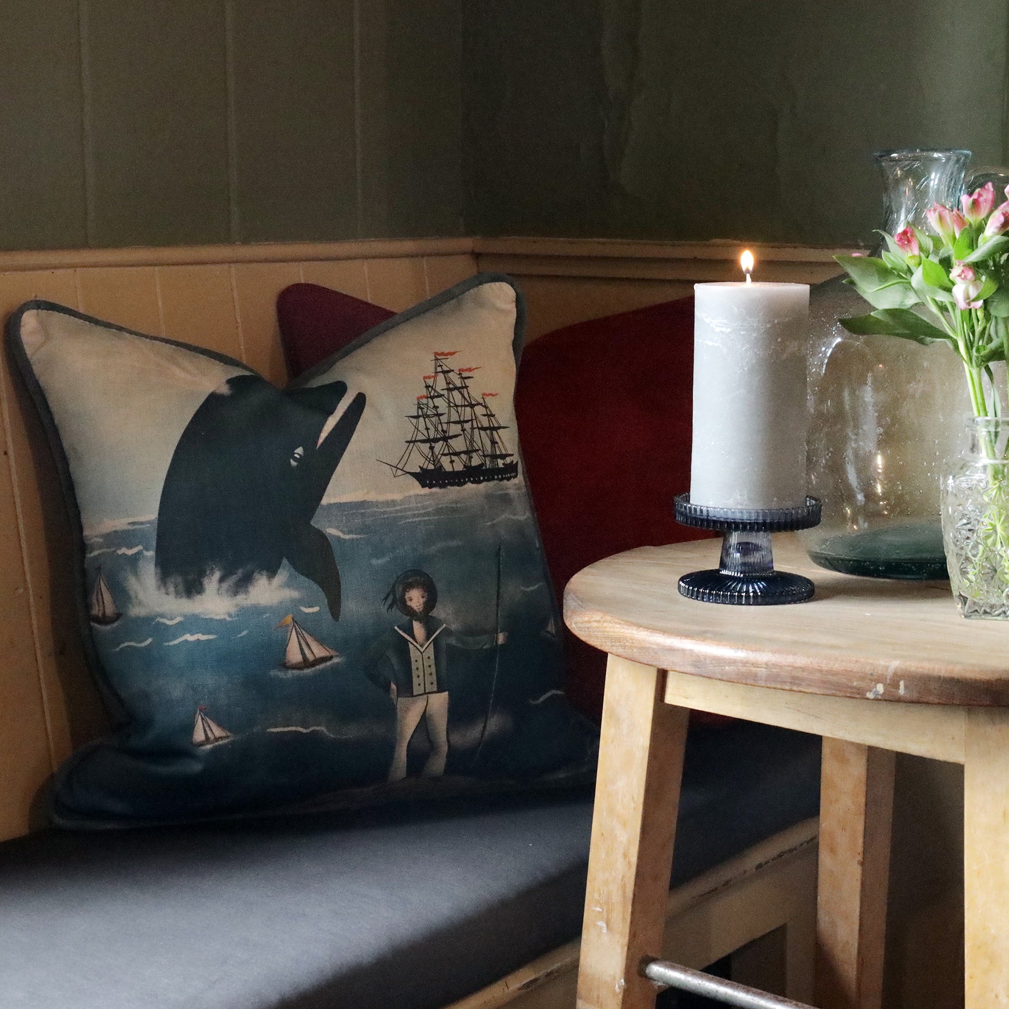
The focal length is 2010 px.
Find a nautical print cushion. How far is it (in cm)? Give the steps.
Pixel: (302, 566)
Edges: (8, 328), (573, 780)
Size in pixels = sqrt((573 - 8)^2 + (780 - 328)^2) = 724 px
True size ≈ 54.2 cm
Depth = focal length * true size / size in pixels = 2010 * 54.2 / 724 = 150.5 cm
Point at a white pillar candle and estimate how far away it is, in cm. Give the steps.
Pixel: (748, 395)
Edges: (746, 506), (750, 284)
Size in pixels = sqrt((750 - 746)^2 + (506 - 284)^2) = 222 px
True size ≈ 14.3 cm
Depth = focal length * true size / size in pixels = 2010 * 14.3 / 222 = 129.5 cm
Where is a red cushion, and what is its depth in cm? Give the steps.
Pixel: (570, 432)
Edges: (294, 283), (703, 535)
Size in pixels = sqrt((703 - 294)^2 + (535 - 283)^2) = 480 px
True size ≈ 40.1 cm
Depth = focal length * true size / size in pixels = 2010 * 40.1 / 480 = 167.9 cm
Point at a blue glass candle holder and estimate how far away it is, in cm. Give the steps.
Pixel: (746, 554)
Edges: (676, 519), (812, 583)
Size in pixels = sqrt((812 - 676)^2 + (583 - 519)^2) = 150 px
True size ≈ 9.9 cm
Depth = focal length * true size / size in pixels = 2010 * 9.9 / 150 = 132.7 cm
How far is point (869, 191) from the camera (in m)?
1.81
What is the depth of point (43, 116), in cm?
162.5
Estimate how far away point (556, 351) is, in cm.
175.2
